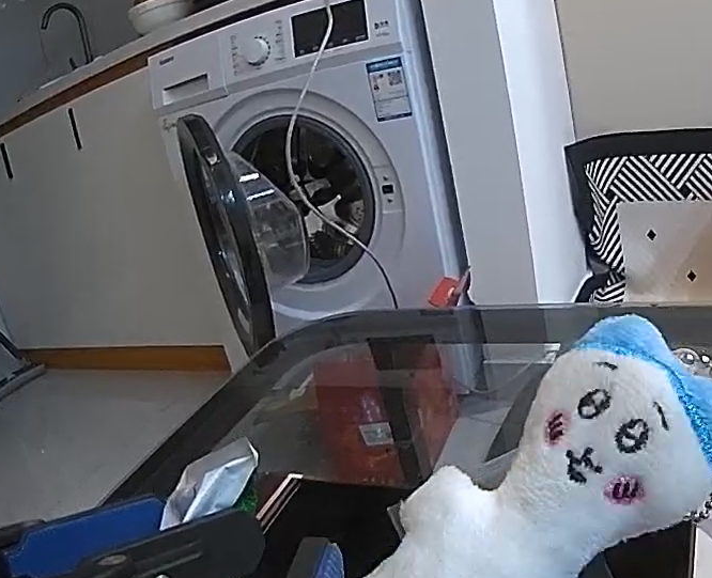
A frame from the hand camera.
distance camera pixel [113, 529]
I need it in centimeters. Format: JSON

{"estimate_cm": 19.4}

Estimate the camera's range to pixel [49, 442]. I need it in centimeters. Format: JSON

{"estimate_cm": 166.4}

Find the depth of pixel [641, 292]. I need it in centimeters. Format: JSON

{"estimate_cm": 161.4}

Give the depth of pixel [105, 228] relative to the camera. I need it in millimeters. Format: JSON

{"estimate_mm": 1760}

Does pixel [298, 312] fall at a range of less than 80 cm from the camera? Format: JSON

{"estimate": false}

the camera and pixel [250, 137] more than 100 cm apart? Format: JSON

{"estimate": true}

